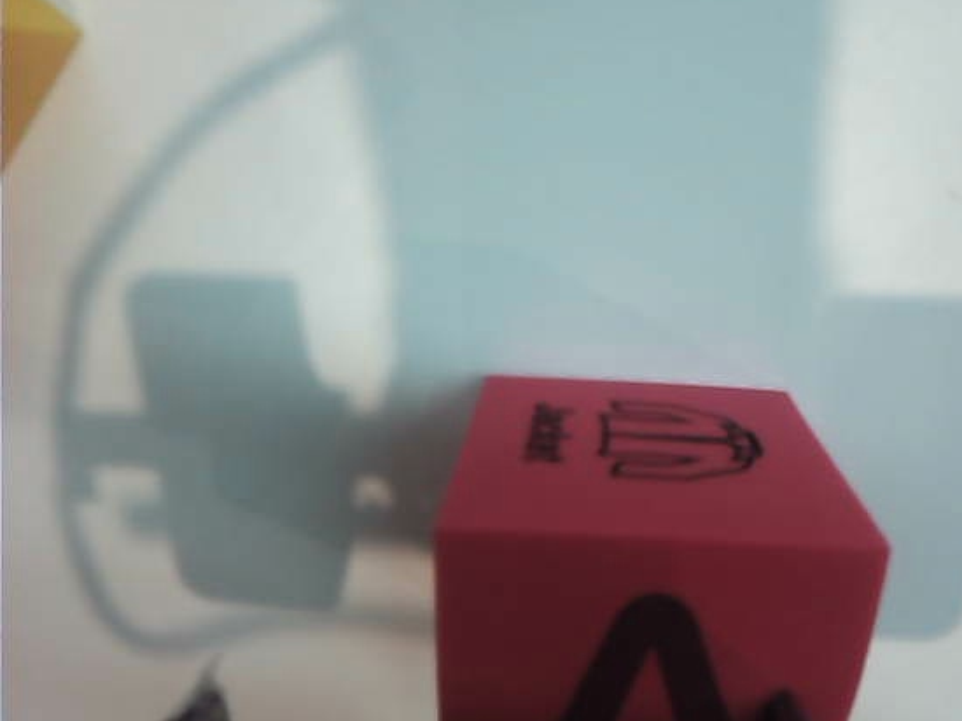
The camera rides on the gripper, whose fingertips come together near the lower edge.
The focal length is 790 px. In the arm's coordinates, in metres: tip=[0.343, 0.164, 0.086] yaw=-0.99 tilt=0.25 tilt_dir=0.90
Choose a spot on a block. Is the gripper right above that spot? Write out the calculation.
Block: at (656, 594)
Where the gripper would land: (497, 701)
Error right in the image ≈ 0.018 m
Error up in the image ≈ 0.015 m
Image right, in the arm's axes = (cos(yaw), sin(yaw)) = (cos(-0.99), sin(-0.99)) = (0.549, -0.836)
Image up, in the arm's axes = (-sin(yaw), cos(yaw)) = (0.836, 0.549)
Move = error right * image right + error up * image up = 0.018 * (0.549, -0.836) + 0.015 * (0.836, 0.549) = (0.022, -0.007) m
New position = tip + move = (0.343, 0.164) + (0.022, -0.007) = (0.365, 0.157) m
Distance to move = sqrt(0.022^2 + (-0.007)^2) = 0.023 m
Lined up (within 0.02 m)? 0.023 >= 0.02, so no
